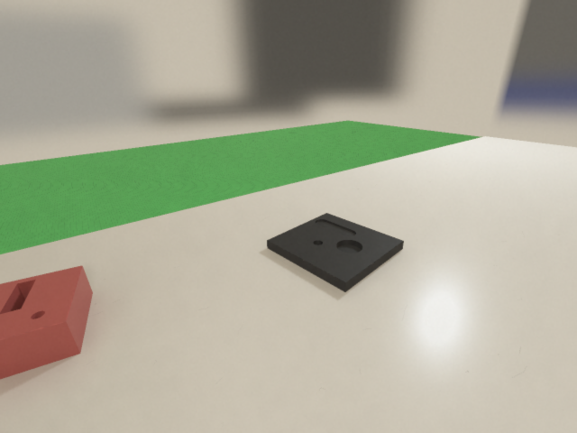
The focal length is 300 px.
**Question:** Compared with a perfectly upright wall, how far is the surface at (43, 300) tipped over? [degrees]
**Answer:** 90 deg.

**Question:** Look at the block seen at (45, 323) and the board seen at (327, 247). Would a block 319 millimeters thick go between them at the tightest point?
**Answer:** Nope.

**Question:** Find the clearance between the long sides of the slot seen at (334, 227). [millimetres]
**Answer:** 18 millimeters.

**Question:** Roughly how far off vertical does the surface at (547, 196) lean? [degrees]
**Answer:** 90 deg.

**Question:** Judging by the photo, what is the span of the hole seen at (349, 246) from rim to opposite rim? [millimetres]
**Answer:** 29 millimeters.

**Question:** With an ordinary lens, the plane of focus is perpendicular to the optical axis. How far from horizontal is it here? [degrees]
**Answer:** 65 deg.

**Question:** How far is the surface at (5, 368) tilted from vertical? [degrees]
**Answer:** 0 deg.

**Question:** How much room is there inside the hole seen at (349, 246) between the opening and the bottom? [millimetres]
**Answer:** 7 millimeters.

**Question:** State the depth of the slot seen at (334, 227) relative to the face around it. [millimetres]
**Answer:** 3 millimeters.

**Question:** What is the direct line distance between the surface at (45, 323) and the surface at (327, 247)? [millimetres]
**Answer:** 250 millimeters.

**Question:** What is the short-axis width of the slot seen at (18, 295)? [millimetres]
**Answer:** 13 millimeters.

